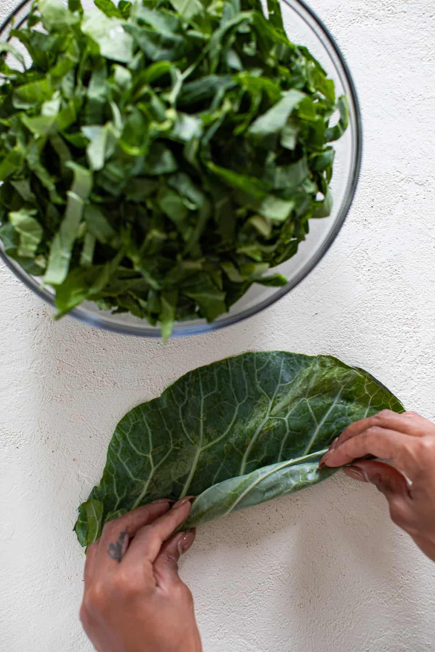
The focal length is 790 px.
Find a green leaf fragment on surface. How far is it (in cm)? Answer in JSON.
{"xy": [235, 435], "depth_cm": 63.9}
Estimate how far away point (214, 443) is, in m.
0.639
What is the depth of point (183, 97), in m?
0.472
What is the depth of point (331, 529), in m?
0.650
